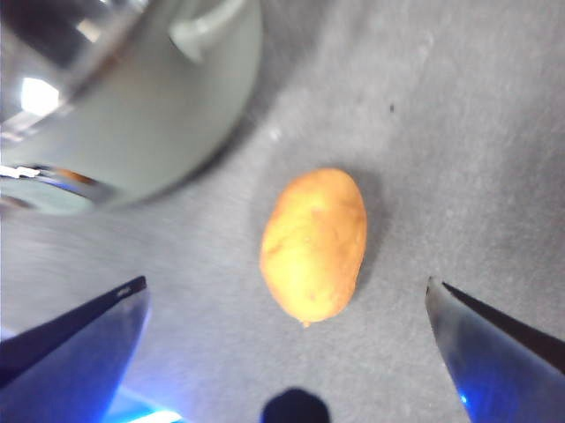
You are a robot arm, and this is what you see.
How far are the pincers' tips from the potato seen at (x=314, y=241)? The gap is 93 millimetres.
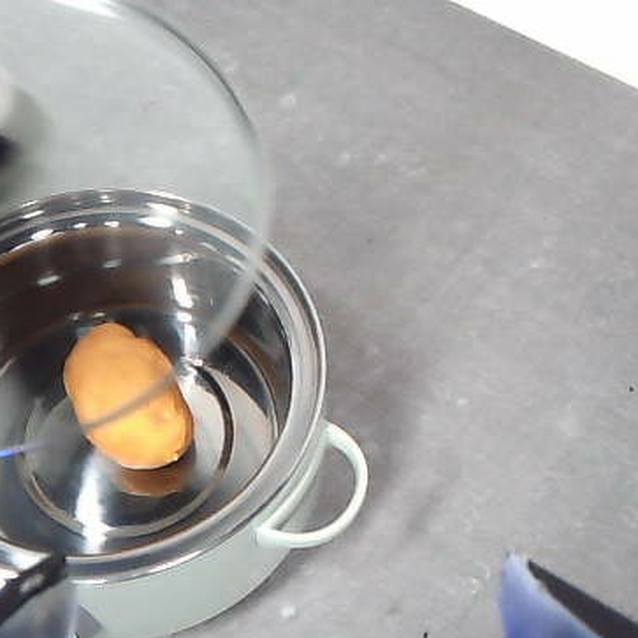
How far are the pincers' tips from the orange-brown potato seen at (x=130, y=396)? The gap is 320 millimetres.
